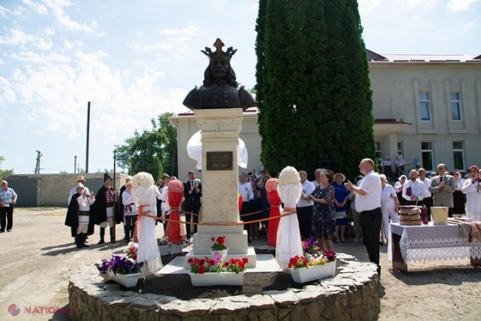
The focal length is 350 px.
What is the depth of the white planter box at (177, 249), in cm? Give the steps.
Edges: (169, 247), (183, 247)
Actual span ≈ 28.6 cm
Span in the image = 183 - 169 = 14 px
Depth = focal length · actual span / span in the image = 350 · 28.6 / 14 = 715.0 cm
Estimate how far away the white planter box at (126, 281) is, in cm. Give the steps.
Edges: (109, 276), (140, 276)
Actual span ≈ 39.4 cm
Span in the image = 140 - 109 = 31 px
Depth = focal length · actual span / span in the image = 350 · 39.4 / 31 = 444.8 cm
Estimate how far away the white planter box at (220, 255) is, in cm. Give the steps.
Edges: (211, 255), (227, 255)
Actual span ≈ 24.1 cm
Span in the image = 227 - 211 = 16 px
Depth = focal length · actual span / span in the image = 350 · 24.1 / 16 = 527.2 cm
